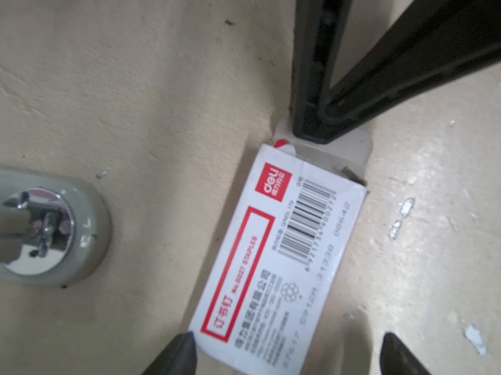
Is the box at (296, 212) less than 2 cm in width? No
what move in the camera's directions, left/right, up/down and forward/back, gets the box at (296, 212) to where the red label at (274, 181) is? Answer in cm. 0.8 cm to the left, 1.0 cm up, 0.0 cm forward
